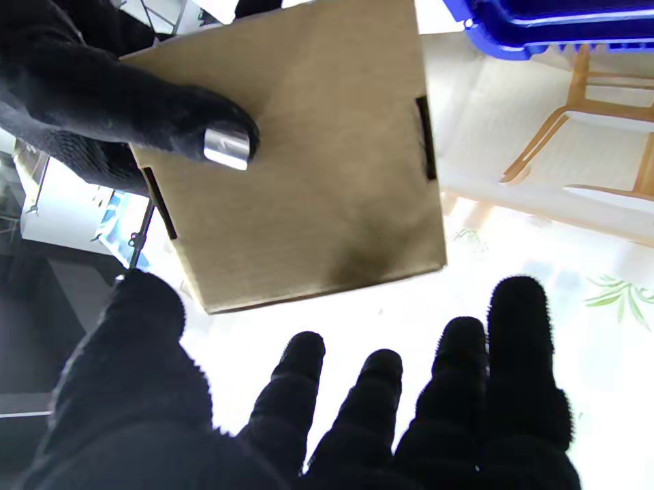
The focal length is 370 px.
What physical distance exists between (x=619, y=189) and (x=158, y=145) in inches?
23.55

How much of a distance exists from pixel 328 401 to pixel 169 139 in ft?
1.81

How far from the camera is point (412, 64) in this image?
0.12m

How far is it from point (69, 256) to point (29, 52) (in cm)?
477.1

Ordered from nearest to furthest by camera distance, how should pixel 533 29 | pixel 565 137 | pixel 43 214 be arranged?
pixel 533 29 → pixel 565 137 → pixel 43 214

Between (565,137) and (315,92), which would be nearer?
(315,92)

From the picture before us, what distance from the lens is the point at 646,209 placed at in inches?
18.85

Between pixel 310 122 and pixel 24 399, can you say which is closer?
pixel 310 122

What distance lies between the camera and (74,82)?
0.361 feet

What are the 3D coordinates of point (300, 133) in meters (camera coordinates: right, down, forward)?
(-0.009, -0.038, 0.130)

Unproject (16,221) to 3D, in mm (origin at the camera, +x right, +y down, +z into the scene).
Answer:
(-3381, -253, 4067)

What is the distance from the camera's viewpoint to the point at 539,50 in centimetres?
25.9

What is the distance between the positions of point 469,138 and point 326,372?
465 millimetres

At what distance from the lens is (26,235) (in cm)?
379.3

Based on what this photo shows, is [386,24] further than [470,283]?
No

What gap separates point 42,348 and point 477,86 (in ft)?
14.13

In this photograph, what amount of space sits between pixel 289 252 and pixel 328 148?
0.04 m

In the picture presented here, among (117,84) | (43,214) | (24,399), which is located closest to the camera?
(117,84)

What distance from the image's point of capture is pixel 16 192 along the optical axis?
13.194ft

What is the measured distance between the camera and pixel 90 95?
0.11m

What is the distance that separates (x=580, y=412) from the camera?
428 millimetres

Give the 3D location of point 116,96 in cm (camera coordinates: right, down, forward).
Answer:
(-6.2, -4.4, 11.1)

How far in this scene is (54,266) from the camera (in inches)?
151.87
